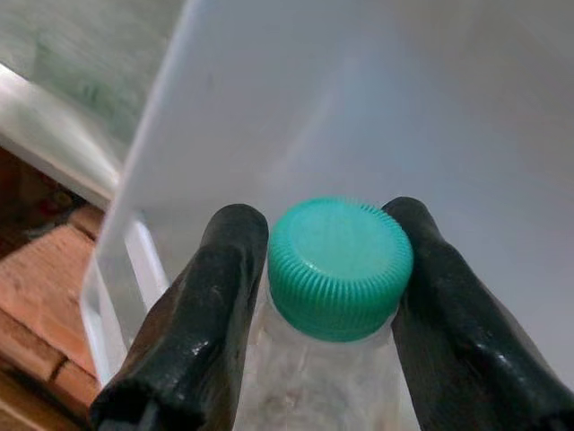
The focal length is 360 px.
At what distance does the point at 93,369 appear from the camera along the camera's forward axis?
36.8cm

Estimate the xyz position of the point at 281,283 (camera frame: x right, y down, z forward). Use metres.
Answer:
(-0.001, 0.014, 0.073)

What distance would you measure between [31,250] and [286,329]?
0.383 m

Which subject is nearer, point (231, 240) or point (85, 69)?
point (231, 240)

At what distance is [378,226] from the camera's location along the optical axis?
0.079 metres

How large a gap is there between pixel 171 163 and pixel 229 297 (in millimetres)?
134

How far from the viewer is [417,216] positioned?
0.086m

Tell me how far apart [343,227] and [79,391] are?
0.434 meters

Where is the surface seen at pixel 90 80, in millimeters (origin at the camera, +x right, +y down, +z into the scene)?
(-232, -156, 429)

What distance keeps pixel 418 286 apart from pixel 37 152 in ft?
1.430

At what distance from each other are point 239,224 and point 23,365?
0.442 m

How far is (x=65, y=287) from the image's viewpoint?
1.193 ft

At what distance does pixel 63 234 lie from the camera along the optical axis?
15.69 inches

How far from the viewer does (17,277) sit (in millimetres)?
352

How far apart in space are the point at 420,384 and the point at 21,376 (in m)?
0.480

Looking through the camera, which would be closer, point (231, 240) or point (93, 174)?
point (231, 240)

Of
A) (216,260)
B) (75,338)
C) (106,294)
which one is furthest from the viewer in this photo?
(75,338)

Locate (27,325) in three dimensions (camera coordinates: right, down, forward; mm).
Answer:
(-257, 113, 361)

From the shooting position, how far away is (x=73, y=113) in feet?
1.431

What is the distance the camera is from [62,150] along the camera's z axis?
1.307 feet

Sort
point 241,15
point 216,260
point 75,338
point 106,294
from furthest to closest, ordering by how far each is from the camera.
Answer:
point 75,338 → point 106,294 → point 241,15 → point 216,260

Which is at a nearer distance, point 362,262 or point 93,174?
point 362,262

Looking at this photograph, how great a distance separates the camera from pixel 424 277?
0.069 metres
